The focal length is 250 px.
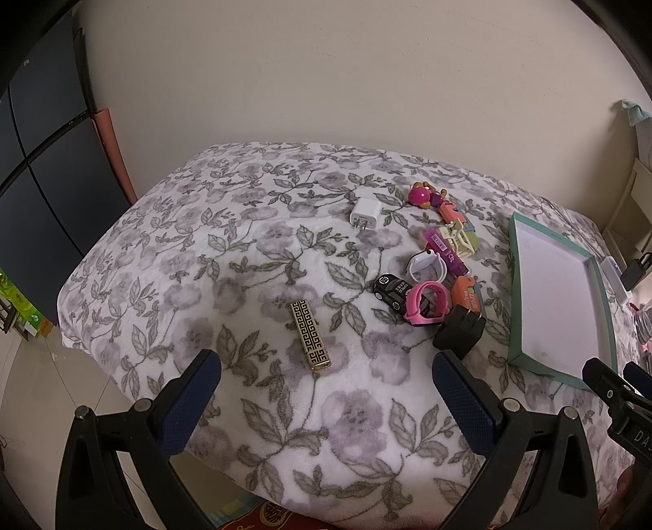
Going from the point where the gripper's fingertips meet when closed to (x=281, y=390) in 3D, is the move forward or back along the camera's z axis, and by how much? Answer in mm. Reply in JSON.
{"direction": "forward", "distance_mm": 104}

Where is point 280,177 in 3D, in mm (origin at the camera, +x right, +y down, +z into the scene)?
(-97, -222, 504)

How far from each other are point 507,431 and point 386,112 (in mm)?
667

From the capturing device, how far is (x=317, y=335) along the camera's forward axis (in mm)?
257

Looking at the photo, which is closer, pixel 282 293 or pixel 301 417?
pixel 301 417

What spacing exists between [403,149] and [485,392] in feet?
2.11

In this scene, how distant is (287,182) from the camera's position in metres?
0.49

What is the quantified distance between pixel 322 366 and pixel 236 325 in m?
0.12

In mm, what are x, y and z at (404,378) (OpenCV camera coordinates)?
(82, 101, 235)

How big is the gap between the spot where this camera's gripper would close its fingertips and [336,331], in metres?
0.15

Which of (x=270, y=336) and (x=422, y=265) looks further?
(x=422, y=265)

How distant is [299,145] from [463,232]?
50.2cm

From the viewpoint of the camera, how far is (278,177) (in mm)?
504

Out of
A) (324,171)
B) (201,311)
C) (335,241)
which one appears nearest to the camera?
(201,311)

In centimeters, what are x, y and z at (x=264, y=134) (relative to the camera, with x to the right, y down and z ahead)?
(-19.0, -46.0, 67.9)

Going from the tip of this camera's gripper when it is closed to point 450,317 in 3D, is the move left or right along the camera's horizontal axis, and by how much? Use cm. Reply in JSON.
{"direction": "right", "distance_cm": 12.3}

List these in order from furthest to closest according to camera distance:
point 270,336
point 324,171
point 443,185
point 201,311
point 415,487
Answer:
point 324,171
point 443,185
point 201,311
point 270,336
point 415,487

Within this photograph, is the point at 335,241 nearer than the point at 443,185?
Yes

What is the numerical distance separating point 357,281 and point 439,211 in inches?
8.74

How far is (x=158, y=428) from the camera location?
0.06m

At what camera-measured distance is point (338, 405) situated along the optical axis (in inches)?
8.78

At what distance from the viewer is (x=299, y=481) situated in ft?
0.57

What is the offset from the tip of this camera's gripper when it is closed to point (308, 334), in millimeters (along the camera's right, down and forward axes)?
(-17, 22, 128)

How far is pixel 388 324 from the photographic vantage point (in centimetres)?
27.6

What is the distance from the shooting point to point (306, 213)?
1.357 feet

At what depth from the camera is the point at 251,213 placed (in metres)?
0.43

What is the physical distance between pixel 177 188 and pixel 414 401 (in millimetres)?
674
